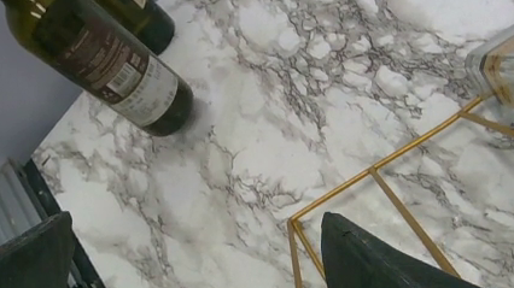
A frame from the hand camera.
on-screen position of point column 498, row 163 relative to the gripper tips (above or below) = above
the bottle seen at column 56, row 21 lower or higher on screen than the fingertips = higher
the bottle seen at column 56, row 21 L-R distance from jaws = 0.13 m to the left
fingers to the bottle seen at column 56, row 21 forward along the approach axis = 0.29 m
